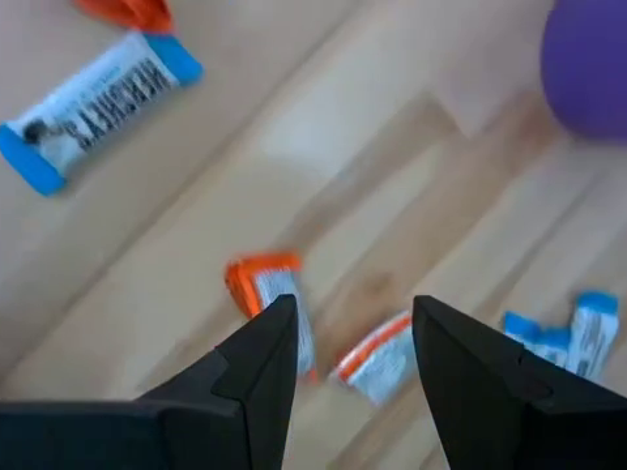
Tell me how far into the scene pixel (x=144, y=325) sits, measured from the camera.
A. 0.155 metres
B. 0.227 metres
B
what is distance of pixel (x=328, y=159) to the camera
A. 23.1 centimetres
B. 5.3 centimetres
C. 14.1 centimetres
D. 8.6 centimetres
A
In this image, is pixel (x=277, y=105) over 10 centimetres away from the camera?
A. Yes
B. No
A
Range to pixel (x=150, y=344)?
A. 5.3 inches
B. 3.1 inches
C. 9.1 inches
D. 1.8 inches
C
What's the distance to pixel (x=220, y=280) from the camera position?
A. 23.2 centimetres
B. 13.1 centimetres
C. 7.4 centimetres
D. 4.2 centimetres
A
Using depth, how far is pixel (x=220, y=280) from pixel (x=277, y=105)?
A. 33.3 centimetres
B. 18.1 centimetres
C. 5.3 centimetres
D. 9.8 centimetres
D
